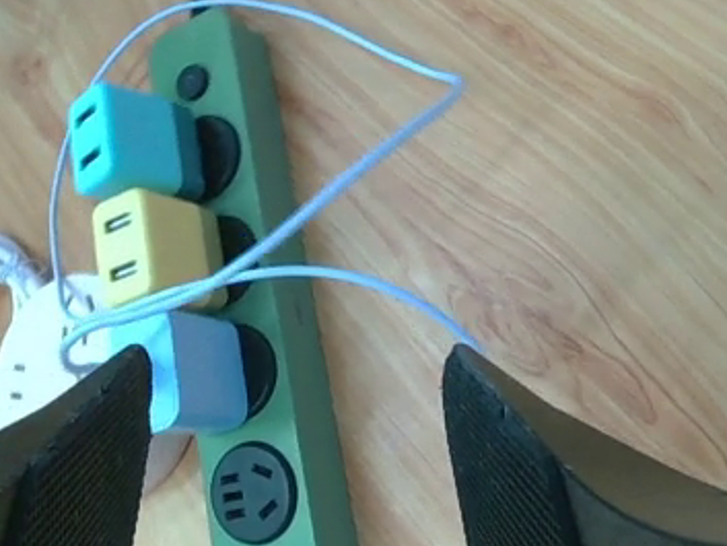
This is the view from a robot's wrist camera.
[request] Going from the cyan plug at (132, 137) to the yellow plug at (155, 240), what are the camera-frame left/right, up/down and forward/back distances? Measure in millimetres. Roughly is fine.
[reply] right by 12 mm, down by 39 mm and back by 18 mm
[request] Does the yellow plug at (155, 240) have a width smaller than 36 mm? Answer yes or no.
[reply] no
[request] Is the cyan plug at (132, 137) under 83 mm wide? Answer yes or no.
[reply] yes
